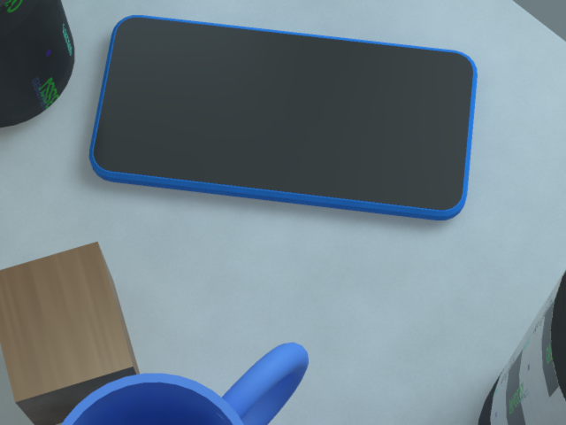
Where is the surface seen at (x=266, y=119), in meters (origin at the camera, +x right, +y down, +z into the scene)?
(-0.007, -0.038, 0.550)

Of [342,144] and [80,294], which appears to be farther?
[342,144]

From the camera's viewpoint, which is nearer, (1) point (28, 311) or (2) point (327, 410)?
(1) point (28, 311)

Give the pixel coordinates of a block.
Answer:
(62, 332)

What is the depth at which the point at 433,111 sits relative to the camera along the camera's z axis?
0.551 m

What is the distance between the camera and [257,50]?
0.561m

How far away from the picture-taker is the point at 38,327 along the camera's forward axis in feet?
1.572

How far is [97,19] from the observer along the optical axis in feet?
1.887

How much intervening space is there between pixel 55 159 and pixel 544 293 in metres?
0.203

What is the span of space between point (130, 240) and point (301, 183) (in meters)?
0.071

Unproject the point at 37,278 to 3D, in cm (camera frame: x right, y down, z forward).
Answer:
(-8.7, 2.3, 48.5)

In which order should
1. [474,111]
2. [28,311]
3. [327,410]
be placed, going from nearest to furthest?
1. [28,311]
2. [327,410]
3. [474,111]

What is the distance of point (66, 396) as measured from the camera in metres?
0.483

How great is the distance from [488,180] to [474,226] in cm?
2.1

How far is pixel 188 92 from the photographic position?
55.4 centimetres

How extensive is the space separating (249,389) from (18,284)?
0.321 ft

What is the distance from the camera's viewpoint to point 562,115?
0.559 meters

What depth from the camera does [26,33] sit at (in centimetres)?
49.9
